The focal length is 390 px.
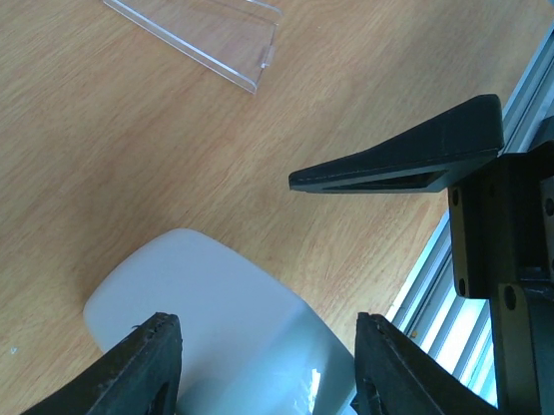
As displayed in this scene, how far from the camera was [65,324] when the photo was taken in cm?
24.5

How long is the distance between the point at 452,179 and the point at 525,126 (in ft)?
1.17

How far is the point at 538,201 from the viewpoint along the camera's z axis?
14.5 cm

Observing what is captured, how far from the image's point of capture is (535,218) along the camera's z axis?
0.14 metres

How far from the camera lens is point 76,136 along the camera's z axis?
0.27 m

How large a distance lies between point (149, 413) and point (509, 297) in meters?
0.12

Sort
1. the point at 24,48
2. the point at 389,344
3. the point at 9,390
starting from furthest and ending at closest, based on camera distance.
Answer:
the point at 24,48
the point at 9,390
the point at 389,344

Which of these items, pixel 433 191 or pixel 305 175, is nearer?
pixel 305 175

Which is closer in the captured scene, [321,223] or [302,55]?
[321,223]

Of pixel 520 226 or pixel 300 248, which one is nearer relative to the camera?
pixel 520 226

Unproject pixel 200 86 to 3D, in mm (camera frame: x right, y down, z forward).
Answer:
(-61, -97, 306)

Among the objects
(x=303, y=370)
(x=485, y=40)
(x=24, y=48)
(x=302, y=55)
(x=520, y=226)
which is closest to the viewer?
(x=303, y=370)

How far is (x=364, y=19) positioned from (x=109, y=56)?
0.800 feet

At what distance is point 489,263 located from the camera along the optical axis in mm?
161

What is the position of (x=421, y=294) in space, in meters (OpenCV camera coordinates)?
(0.128, 0.077, 0.351)

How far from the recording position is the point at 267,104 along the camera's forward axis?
0.33m

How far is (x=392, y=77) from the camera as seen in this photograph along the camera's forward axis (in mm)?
380

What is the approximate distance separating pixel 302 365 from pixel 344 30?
0.33 m

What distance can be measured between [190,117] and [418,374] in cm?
26.8

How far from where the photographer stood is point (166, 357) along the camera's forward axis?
0.299 ft

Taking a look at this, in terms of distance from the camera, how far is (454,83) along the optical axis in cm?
40.8

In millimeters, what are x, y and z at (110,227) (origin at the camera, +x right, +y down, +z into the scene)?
(-114, 14, 264)

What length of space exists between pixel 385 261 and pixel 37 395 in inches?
10.57
